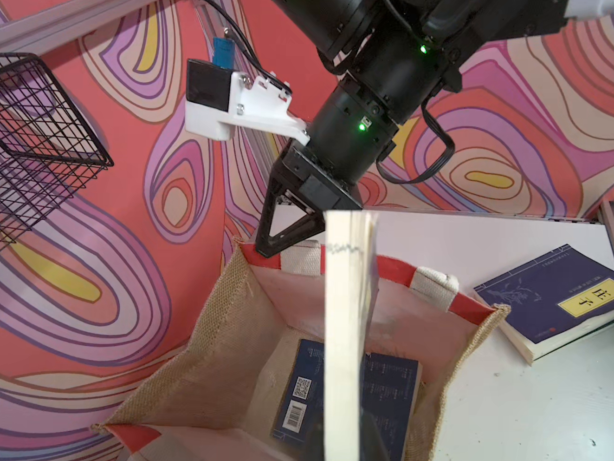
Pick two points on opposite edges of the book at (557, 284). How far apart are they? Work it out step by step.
True span ≈ 14.0 cm
Edges: (543, 254), (583, 335)
Span in pixels = √((583 - 543)² + (335 - 254)²) = 90 px
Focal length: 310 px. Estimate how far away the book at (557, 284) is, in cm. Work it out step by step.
Depth = focal length × true span / span in pixels = 310 × 14.0 / 90 = 48.2 cm
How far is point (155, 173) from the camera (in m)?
0.53
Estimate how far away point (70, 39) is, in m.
0.37
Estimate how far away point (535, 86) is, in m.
0.51
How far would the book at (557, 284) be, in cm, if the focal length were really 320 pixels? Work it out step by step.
Depth = focal length × true span / span in pixels = 320 × 14.0 / 90 = 49.8 cm
